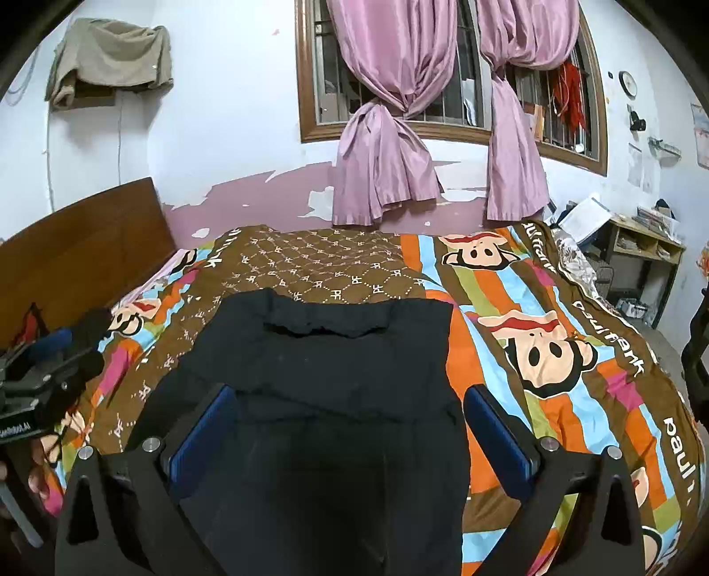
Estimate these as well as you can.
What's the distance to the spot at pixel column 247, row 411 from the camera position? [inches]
14.7
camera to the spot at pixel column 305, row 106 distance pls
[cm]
97.8
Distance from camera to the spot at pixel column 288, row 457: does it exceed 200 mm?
yes
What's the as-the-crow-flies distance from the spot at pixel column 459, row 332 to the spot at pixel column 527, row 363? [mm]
192
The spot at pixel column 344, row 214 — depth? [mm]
1204
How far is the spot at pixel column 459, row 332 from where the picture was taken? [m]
0.519
